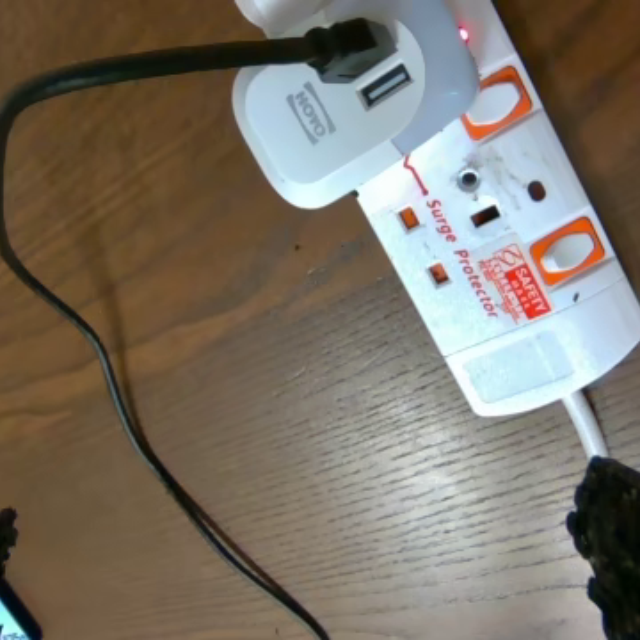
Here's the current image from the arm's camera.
Moving straight along its axis, the tool tip reaches the level of the socket at pixel (504, 267) after 11 cm.
In my own camera frame, to point at the white plug at pixel (335, 107) I have to go up.
The sideways correction needed to align the end effector with the white plug at pixel (335, 107) is 2 cm right.
The lateral correction needed for the socket at pixel (504, 267) is to the right.
Ignoring sideways offset, the white plug at pixel (335, 107) is ahead of the fingertips along the approach axis by 10 cm.
